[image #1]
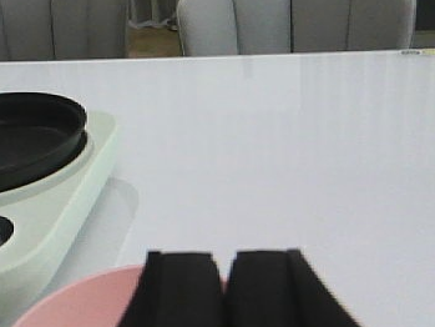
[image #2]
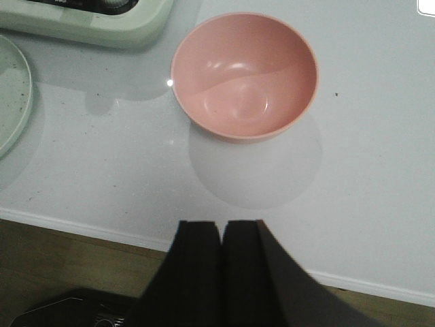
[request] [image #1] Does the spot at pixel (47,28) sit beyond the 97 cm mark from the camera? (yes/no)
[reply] Yes
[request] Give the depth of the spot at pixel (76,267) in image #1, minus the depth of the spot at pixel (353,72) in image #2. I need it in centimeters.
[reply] 8.5 cm
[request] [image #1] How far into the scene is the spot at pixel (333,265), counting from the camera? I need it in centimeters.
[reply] 44.5 cm
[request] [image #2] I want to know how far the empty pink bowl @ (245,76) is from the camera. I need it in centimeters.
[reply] 34.6 cm
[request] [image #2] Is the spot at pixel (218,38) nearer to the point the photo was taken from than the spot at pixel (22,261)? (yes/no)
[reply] Yes
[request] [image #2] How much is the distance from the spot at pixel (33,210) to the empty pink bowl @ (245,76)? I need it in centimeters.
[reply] 24.7 cm
